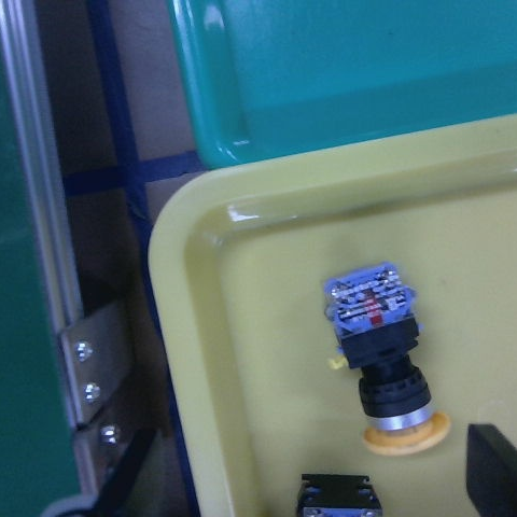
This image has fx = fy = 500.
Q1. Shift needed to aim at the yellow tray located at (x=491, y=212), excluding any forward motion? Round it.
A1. 9 centimetres right, 7 centimetres up

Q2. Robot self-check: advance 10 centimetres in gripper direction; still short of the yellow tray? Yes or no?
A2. No

